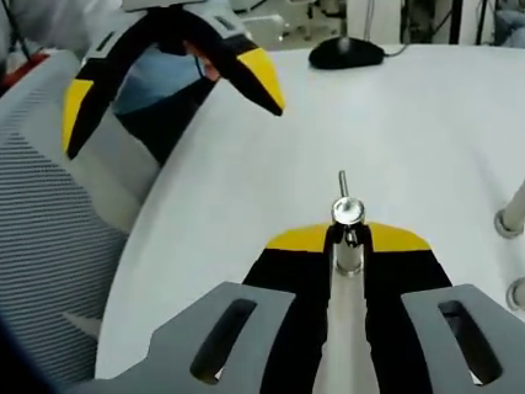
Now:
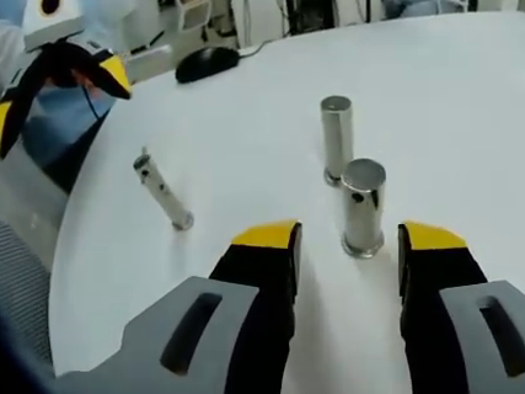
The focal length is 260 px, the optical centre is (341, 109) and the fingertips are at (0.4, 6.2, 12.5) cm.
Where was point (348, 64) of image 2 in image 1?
[490, 90]
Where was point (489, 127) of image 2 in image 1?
out of view
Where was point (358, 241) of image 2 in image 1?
out of view
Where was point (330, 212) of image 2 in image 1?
[494, 260]
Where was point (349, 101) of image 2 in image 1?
out of view
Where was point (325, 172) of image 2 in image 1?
[496, 219]
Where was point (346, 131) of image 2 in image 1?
out of view
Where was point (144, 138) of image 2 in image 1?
[270, 126]
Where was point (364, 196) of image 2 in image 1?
out of view
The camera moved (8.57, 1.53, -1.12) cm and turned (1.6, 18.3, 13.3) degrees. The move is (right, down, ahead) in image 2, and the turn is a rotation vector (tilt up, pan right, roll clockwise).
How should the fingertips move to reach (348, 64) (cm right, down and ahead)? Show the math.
Same point in image 1: (490, 90)
Lens distortion: too large to triangulate
Depth ≈ 36.2 cm
Right of the camera = (x - centre x) × depth / focal length = (348 - 341) × 36.2 / 260 = 1.0 cm
Down from the camera = (y - centre y) × depth / focal length = (64 - 109) × 36.2 / 260 = -6.3 cm
Offset = (right, down, depth) - fingertips = (1.0, -6.3, 36.2) - (0.4, 6.2, 12.5) = (0.6, -12.5, 23.7) cm
Between the fingers? no
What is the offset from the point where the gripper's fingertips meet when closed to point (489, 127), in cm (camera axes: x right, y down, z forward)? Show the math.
Same point in image 1: out of view, so can't triangulate
Depth ≈ 22.9 cm
Right of the camera ≈ 14.8 cm
Down from the camera ≈ 1.7 cm
Offset = (right, down, depth) - fingertips = (14.8, 1.7, 22.9) - (0.4, 6.2, 12.5) = (14.4, -4.5, 10.4) cm
Between the fingers? no
